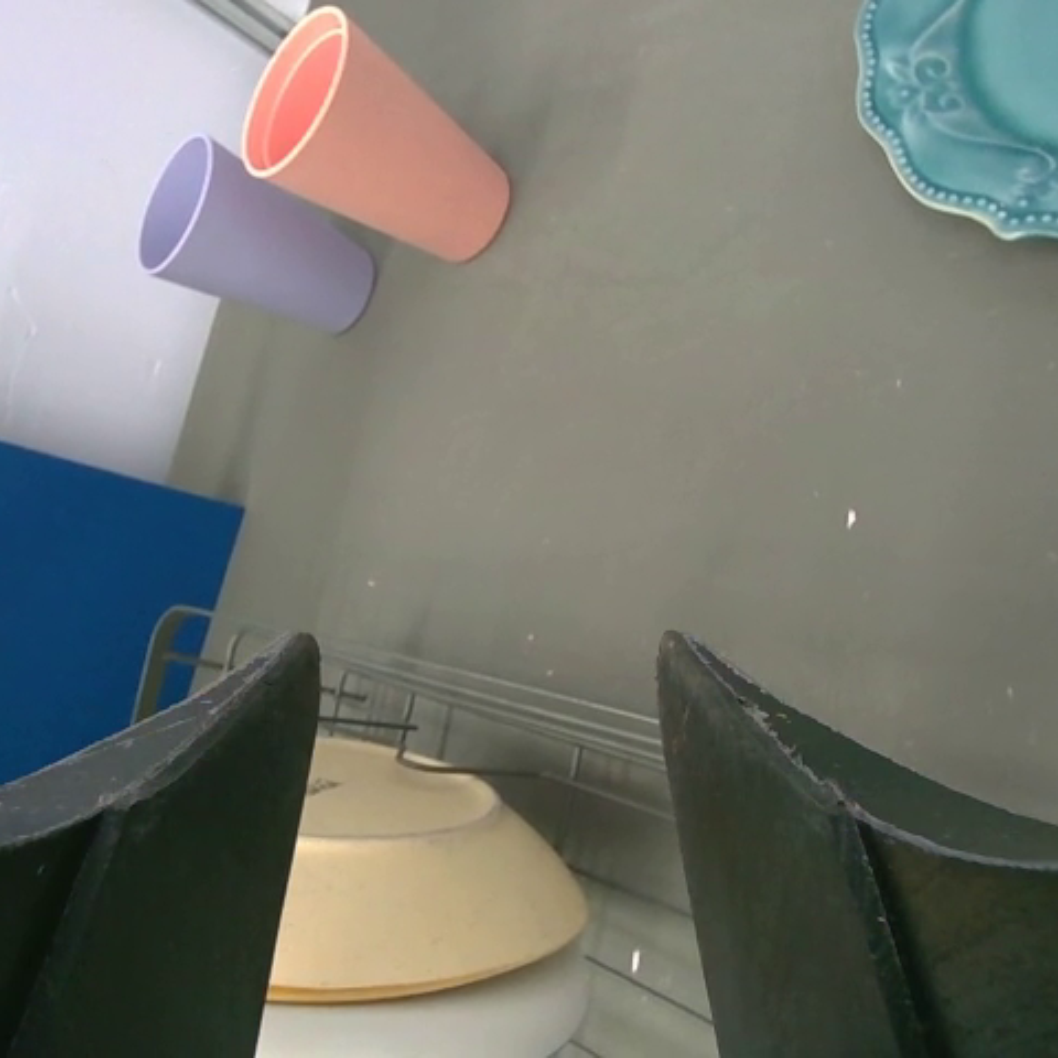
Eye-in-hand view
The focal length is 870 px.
The segment joining the salmon-pink cup near (344, 131) and the teal scalloped plate near (1054, 120) has a length of 0.288 m.
The width across the salmon-pink cup near (344, 131) works out to 0.077 m.
Seen from the camera, the teal scalloped plate near (1054, 120) lies at a depth of 0.284 m.
From the viewpoint of this photo, the salmon-pink cup near (344, 131) is 0.402 m away.
The actual length of the salmon-pink cup near (344, 131) is close to 0.140 m.
